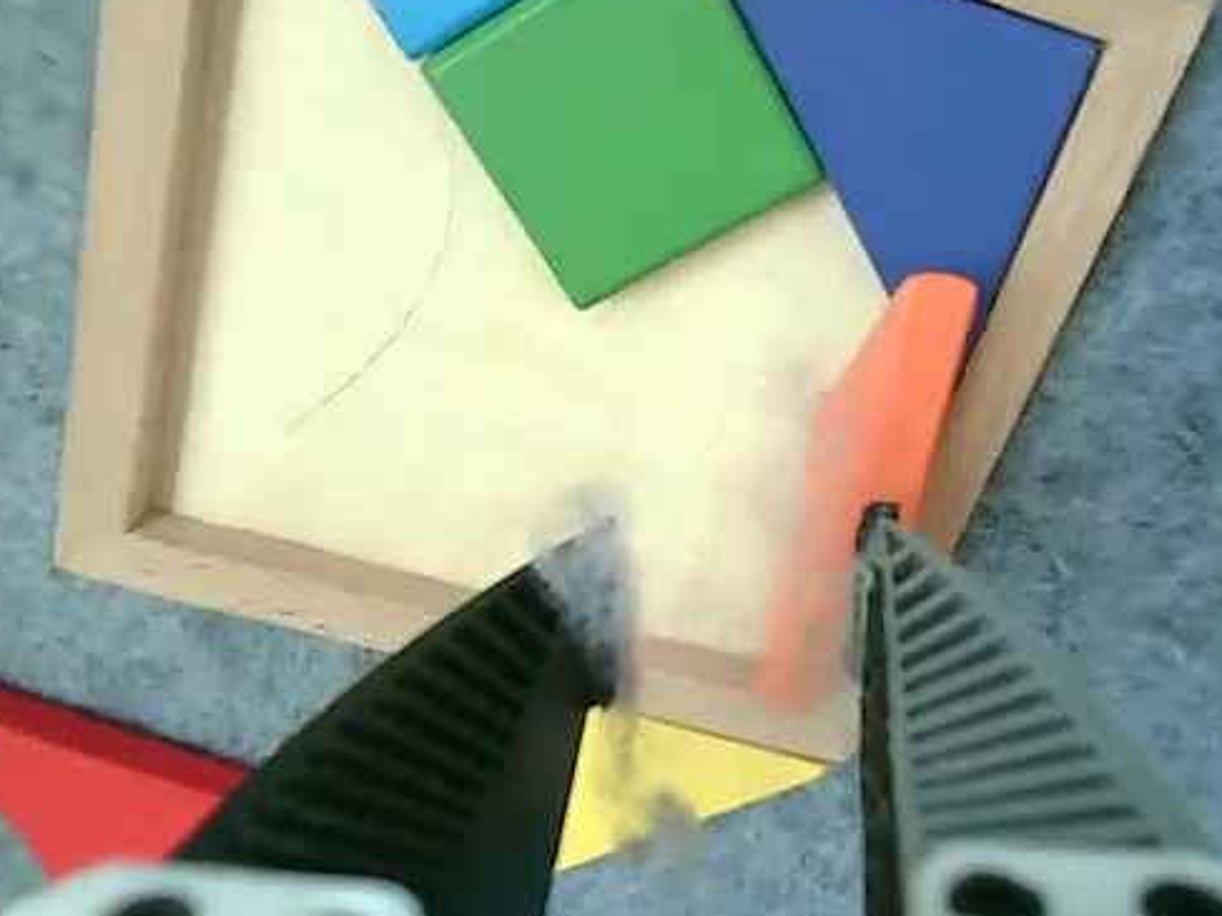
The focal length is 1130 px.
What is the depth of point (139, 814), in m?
0.181
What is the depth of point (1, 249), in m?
0.151
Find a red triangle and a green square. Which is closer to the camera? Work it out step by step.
Red triangle: at (86, 786), depth ≈ 17.8 cm
Green square: at (616, 101), depth ≈ 12.7 cm
Comparison: 12.7 < 17.8
Closer: green square
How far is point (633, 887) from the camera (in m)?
0.199
